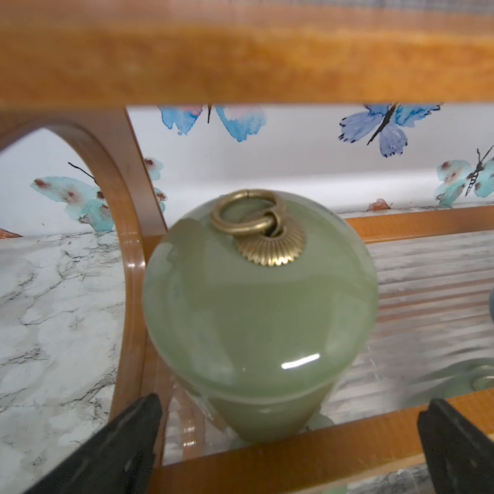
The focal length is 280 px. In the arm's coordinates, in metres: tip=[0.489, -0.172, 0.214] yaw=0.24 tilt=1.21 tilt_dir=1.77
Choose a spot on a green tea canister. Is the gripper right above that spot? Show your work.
Green tea canister: at (259, 308)
Where the gripper would land: (288, 408)
Offset right in the image: about -0.010 m
Offset up in the image: about 0.012 m
Image right, in the arm's axes = (cos(yaw), sin(yaw)) = (cos(0.24), sin(0.24)) = (0.971, 0.238)
Image up, in the arm's axes = (-sin(yaw), cos(yaw)) = (-0.238, 0.971)
Move = offset right * image right + offset up * image up = -0.010 * (0.971, 0.238) + 0.012 * (-0.238, 0.971) = (-0.013, 0.009) m
New position = tip + move = (0.489, -0.172) + (-0.013, 0.009) = (0.476, -0.163) m
Distance to move = sqrt((-0.013)^2 + 0.009^2) = 0.016 m
Lined up (within 0.02 m)? 0.016 < 0.02, so yes
